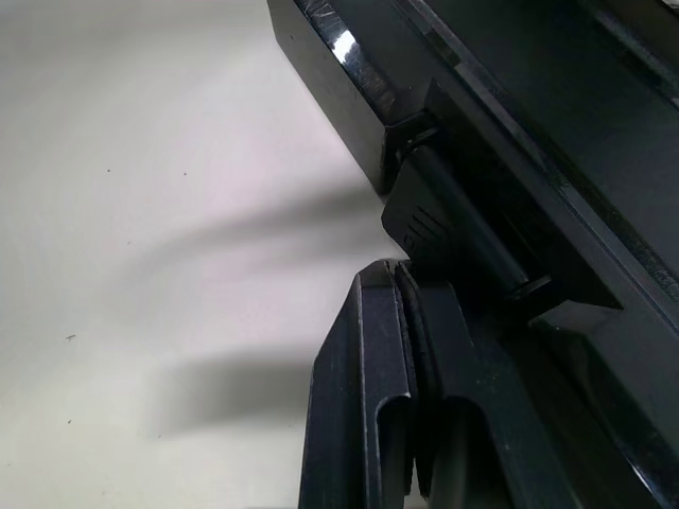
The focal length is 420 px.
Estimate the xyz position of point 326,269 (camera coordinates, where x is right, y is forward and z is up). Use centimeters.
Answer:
(-0.2, 10.5, -0.4)

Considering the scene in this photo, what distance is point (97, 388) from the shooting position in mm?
98

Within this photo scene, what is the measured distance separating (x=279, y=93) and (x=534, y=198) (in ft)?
0.272

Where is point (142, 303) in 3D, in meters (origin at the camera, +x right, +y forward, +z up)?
(-0.048, 0.105, -0.012)

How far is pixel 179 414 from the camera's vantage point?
0.313ft

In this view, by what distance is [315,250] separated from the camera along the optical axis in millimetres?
107

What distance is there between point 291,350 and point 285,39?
8.7 centimetres

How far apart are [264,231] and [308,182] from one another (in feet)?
0.058

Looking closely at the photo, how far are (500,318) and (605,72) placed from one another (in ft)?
0.164

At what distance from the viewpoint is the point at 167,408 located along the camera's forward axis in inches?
3.78

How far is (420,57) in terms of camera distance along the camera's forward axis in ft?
0.246

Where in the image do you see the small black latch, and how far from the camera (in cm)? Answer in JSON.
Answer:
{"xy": [435, 228], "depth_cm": 8.1}

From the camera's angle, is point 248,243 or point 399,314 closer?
point 399,314

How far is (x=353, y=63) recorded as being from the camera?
85mm

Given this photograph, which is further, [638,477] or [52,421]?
[52,421]

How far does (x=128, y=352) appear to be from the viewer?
0.331ft

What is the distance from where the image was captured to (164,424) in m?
0.095

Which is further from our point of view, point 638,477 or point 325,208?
point 325,208
